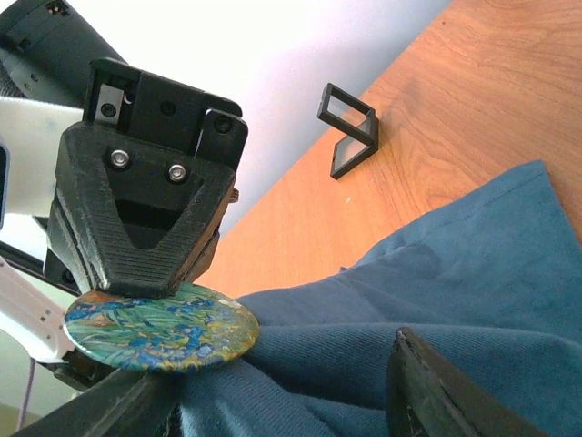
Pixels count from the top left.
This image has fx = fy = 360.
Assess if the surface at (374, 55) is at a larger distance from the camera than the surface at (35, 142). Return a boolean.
True
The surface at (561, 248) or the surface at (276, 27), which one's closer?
The surface at (561, 248).
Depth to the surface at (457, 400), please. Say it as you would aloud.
Six centimetres.
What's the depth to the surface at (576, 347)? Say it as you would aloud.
Fifteen centimetres.
